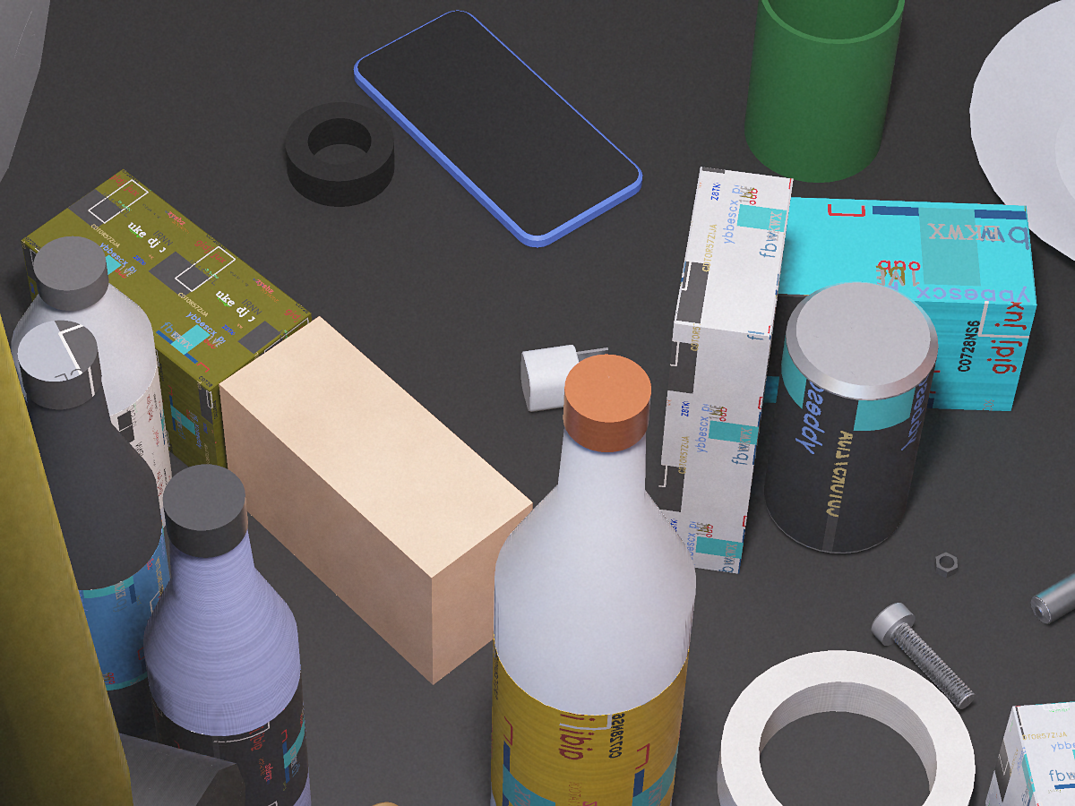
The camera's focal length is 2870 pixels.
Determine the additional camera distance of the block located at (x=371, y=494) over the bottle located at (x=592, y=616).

0.18 meters

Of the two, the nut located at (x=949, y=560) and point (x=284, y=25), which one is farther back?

point (x=284, y=25)

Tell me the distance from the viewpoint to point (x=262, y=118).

1.48 meters

